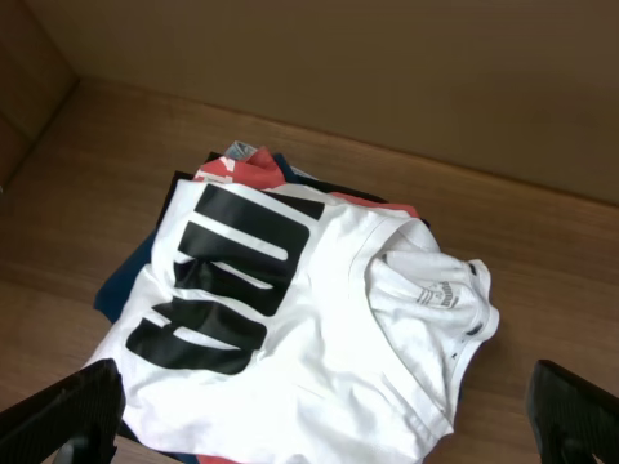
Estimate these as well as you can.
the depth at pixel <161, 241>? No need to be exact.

302 mm.

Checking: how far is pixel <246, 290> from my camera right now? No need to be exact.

281 mm.

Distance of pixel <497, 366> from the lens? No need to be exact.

399 mm.

